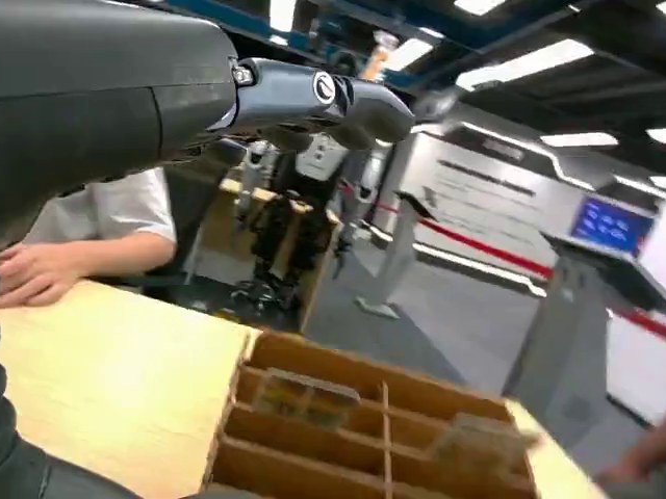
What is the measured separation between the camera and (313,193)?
5.932ft

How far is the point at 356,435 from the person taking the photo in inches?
10.23

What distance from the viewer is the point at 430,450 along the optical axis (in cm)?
26.3

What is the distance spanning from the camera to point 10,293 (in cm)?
46.4

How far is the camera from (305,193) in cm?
181.1

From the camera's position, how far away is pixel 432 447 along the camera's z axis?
262 millimetres

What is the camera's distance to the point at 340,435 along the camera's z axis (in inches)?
10.00
